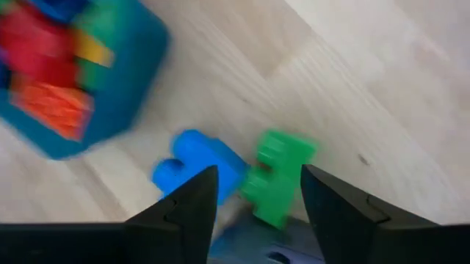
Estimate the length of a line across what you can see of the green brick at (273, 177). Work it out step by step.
Physical span ≈ 6.5 cm
Endpoints: (257, 217), (292, 135)
Span in the image = √((292 − 257)² + (217 − 135)²) = 89 px
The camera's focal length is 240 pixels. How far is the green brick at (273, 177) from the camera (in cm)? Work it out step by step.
Distance from the camera = focal length × physical span / span in the image = 240 × 6.5 / 89 = 17.5 cm
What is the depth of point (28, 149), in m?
0.273
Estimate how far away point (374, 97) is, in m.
0.169
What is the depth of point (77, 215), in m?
0.263
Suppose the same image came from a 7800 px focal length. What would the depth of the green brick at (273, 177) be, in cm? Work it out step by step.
Distance from the camera = focal length × physical span / span in the image = 7800 × 6.5 / 89 = 569.7 cm
